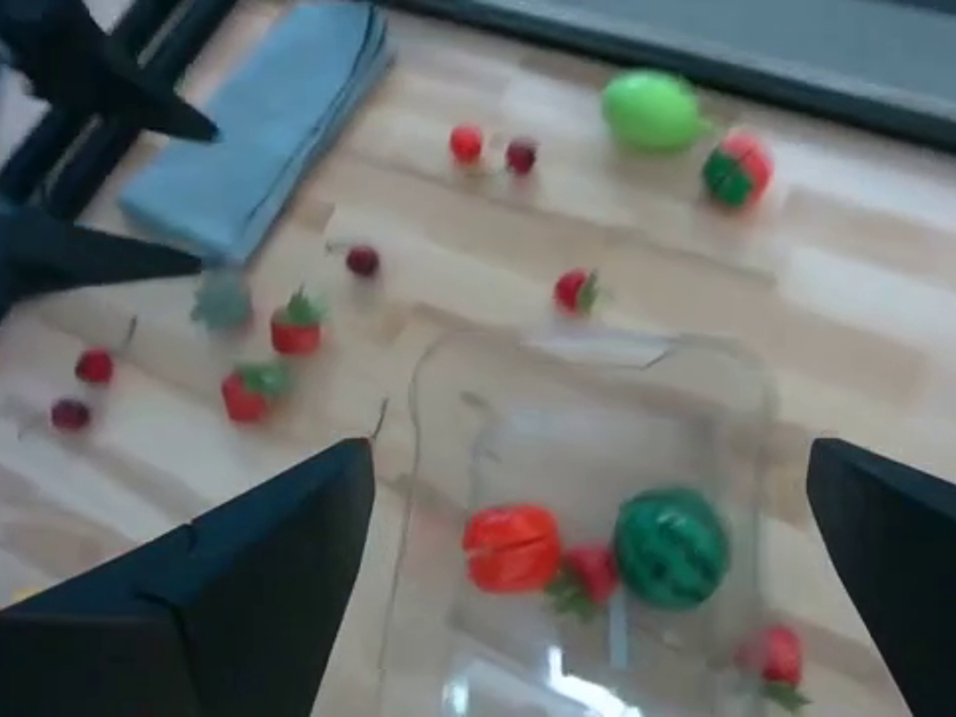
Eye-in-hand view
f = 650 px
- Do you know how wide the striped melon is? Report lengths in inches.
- The striped melon has a width of 2.3in.
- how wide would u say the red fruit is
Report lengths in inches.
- From the image, the width of the red fruit is estimated at 2.0in.
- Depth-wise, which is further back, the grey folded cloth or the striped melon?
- In terms of distance to the camera, between the grey folded cloth and the striped melon the larger belongs to the grey folded cloth.
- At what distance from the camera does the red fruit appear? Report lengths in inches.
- In camera coordinates, the red fruit has a depth of 13.2in.
